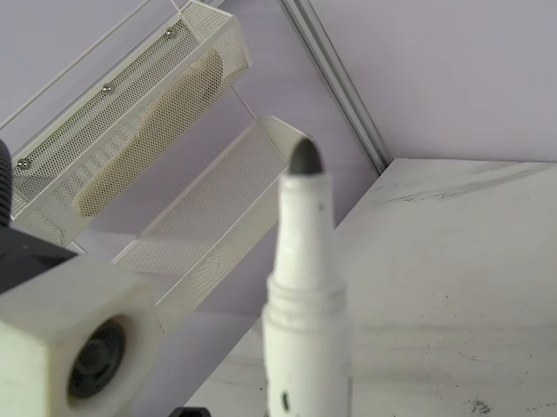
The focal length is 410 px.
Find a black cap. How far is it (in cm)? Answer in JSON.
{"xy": [306, 155], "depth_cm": 5.8}
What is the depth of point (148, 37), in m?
0.574
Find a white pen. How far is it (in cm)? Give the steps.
Position in the image: (306, 315)
Opposite edges: (267, 396), (350, 392)
Apparent size = √((350 − 267)² + (396 − 392)²) = 83 px
Actual size ≈ 1.2 cm
Distance from the camera = focal length × actual size / apparent size = 410 × 1.2 / 83 = 5.9 cm
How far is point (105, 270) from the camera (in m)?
0.097
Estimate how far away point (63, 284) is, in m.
0.089
